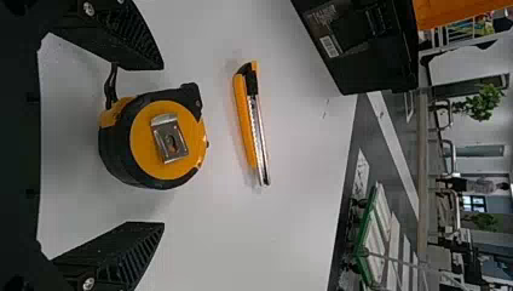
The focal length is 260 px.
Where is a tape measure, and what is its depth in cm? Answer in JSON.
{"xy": [151, 136], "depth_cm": 18.0}
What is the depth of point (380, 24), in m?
0.410
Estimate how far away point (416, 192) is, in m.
6.210
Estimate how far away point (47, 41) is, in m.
0.170
